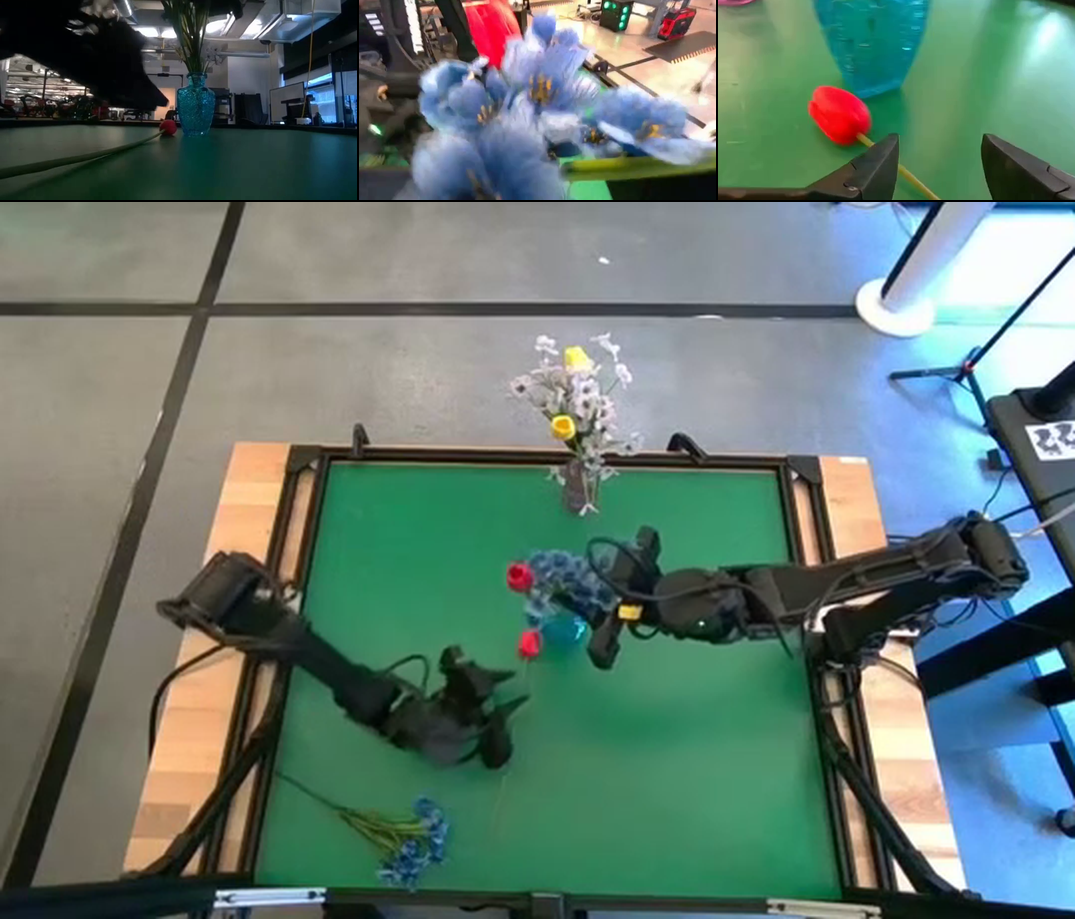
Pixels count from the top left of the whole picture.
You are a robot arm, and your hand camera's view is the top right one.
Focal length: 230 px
What's the horizontal offset of the red bud near (840, 114) from the tool tip in this view, in meters? Digits only. Use signs: + is right.
-0.064
How far is it, along the gripper's heading, from the fingertips to the red bud near (840, 114), in meters? Digits only.
0.062
